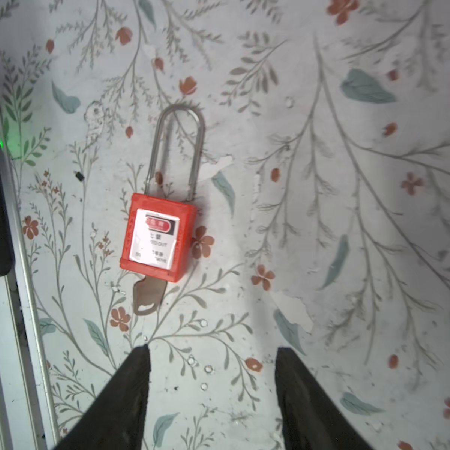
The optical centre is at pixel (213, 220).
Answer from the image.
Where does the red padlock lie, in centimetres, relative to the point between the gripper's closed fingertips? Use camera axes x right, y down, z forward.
-3.4, -3.8, 5.9

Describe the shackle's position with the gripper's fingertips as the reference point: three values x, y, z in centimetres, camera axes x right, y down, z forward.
-2.3, -9.4, 7.7

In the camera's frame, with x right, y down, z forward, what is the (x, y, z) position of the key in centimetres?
-4.5, 5.2, 17.5

